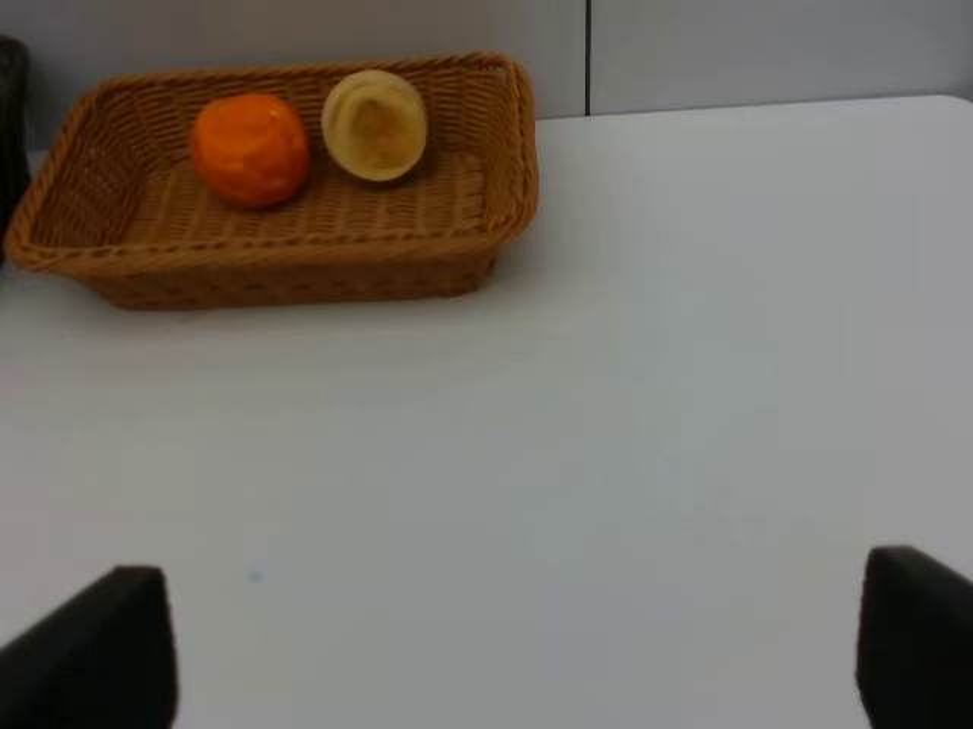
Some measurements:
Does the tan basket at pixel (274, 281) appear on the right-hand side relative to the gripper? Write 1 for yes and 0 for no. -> 0
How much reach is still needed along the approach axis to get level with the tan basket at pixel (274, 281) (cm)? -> It's 39.3cm.
